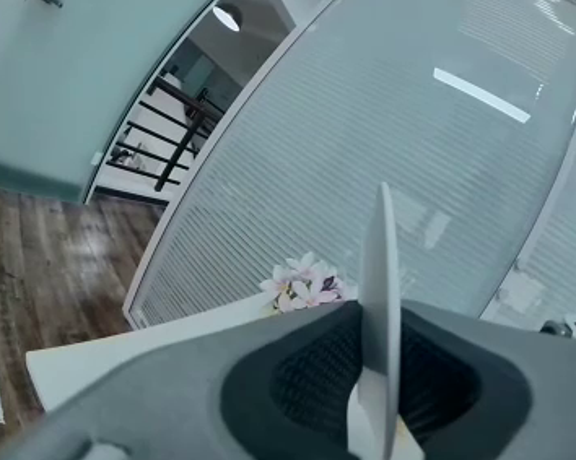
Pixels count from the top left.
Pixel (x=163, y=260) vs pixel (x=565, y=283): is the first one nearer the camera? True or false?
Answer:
False.
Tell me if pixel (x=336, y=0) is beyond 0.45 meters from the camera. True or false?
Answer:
True.
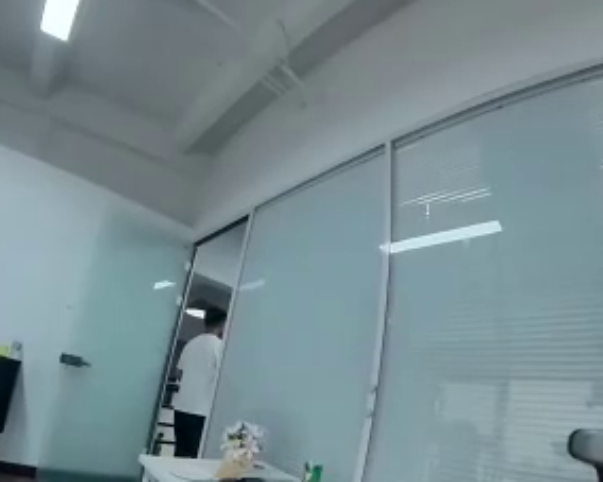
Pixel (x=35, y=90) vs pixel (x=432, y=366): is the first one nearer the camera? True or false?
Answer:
False.
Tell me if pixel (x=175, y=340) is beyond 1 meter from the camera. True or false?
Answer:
True.
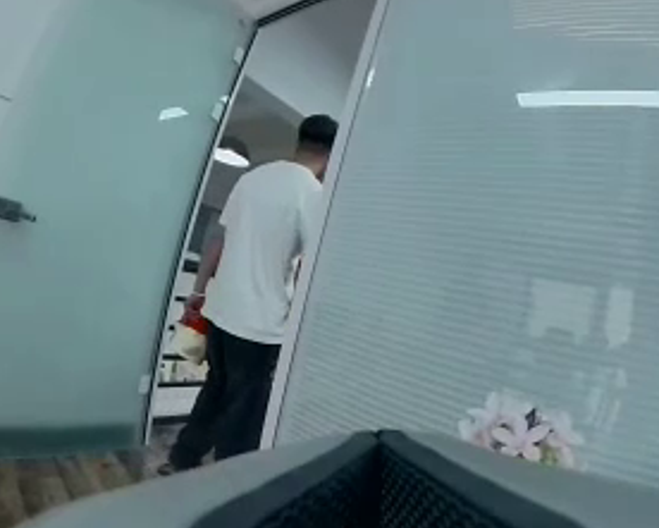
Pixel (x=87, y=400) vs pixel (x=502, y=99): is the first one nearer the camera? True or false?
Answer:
False.
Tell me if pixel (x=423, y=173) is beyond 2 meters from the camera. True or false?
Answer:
False.
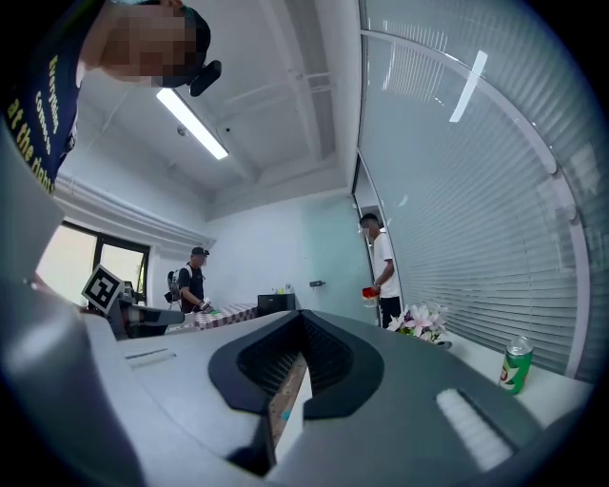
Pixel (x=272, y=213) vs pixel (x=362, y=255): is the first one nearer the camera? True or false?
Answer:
False.
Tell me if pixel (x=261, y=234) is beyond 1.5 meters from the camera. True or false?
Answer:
True.
